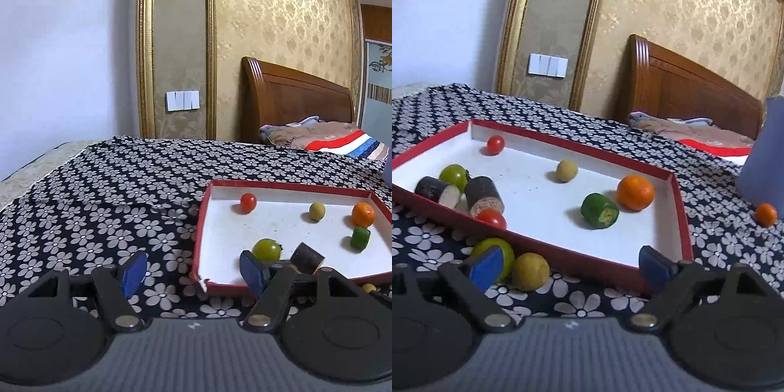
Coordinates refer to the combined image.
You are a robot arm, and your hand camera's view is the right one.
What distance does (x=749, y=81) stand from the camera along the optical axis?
1790mm

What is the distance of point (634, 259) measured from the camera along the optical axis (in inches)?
9.08

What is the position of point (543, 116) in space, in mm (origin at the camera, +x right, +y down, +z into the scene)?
(-102, -182, 551)

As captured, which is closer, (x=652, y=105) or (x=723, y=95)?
(x=652, y=105)

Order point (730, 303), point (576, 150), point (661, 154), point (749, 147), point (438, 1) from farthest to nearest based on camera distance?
point (749, 147), point (438, 1), point (661, 154), point (576, 150), point (730, 303)

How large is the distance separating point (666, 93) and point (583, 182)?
119.4 centimetres

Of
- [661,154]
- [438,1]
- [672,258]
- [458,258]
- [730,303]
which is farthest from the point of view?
[438,1]

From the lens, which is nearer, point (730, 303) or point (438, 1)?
point (730, 303)

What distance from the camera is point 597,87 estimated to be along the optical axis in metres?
1.19

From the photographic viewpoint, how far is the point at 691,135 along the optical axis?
3.724ft

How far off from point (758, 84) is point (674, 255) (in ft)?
8.49

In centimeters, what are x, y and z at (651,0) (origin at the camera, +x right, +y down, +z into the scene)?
(37.3, -106.2, 102.7)

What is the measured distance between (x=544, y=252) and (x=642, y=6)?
54.62 inches

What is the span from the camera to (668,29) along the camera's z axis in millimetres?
1179

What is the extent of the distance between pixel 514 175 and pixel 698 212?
0.26 meters

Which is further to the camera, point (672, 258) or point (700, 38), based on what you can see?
point (700, 38)

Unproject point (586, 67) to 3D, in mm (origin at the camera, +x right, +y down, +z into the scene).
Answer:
(-1, -594, 1051)

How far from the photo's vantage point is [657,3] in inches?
41.32

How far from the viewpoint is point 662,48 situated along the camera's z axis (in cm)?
118.4

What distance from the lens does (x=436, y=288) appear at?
2.93 inches

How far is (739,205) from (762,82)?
2.43 metres

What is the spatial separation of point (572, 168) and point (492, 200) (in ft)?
0.40

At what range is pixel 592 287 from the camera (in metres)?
0.19
